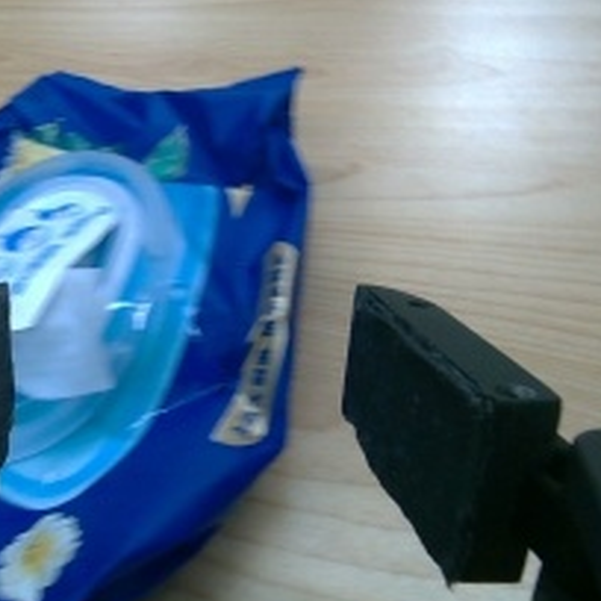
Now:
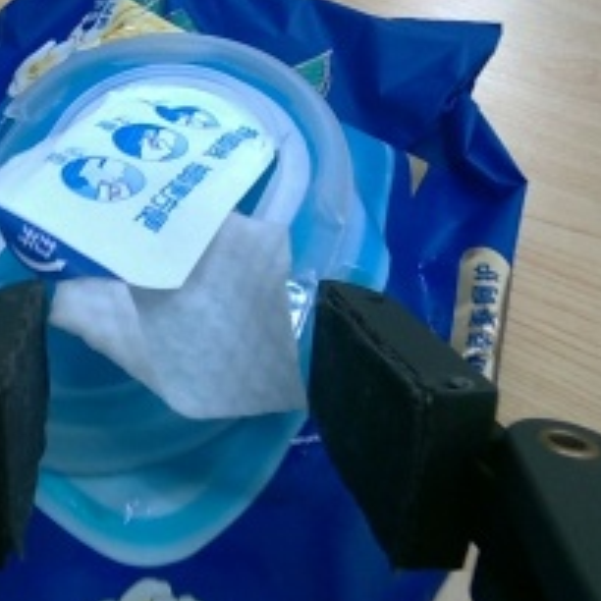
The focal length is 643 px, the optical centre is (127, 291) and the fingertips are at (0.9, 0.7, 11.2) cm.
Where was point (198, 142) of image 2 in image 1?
[59, 229]
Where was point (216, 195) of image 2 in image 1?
[60, 262]
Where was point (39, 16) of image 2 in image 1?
out of view
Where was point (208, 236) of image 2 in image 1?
[51, 289]
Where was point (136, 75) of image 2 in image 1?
[30, 193]
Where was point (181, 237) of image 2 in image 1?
[35, 295]
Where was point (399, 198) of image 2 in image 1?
[225, 222]
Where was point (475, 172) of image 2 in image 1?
[281, 186]
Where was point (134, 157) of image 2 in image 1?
[12, 252]
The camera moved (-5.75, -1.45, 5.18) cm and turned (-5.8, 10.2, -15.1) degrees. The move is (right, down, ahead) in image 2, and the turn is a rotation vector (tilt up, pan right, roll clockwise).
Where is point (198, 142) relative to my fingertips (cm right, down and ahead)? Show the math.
In image 1: (59, 229)
Lens distortion: small
Corrected for the turn = (59, 229) rotated by (5.8, -10.2, 15.1) degrees = (-33, 128)
Disparity in x = -33 - 198 = -231 px
Pixels from centre = -33 - 127 = -160 px
Depth = (focal length * move right - pixels from centre * move ahead) / disparity = (643 * (-5.75) - (-160) * 5.18) / (-231) = (-3697.25 - (-828.8)) / (-231) = -2868.45 / (-231) = 12.4 cm
Right of the camera = (x - centre x) * depth / focal length = (198 - 127) * 12.4 / 643 = 1.4 cm
Down from the camera = (y - centre y) * depth / focal length = (142 - 291) * 12.4 / 643 = -2.9 cm
Offset = (right, down, depth) - fingertips = (1.4, -2.9, 12.4) - (0.9, 0.7, 11.2) = (0.5, -3.6, 1.2) cm
Is that point where the fingertips would close? no
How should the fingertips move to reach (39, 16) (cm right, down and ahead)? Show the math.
In image 1: out of view, so can't triangulate
Depth by eye ≈ 17.8 cm
Right of the camera = (x - centre x) * depth / focal length = (39 - 127) * 17.8 / 643 = -2.4 cm
Down from the camera = (y - centre y) * depth / focal length = (16 - 291) * 17.8 / 643 = -7.6 cm
Offset = (right, down, depth) - fingertips = (-2.4, -7.6, 17.8) - (0.9, 0.7, 11.2) = (-3.3, -8.3, 6.6) cm
Is that point where the fingertips would close? no
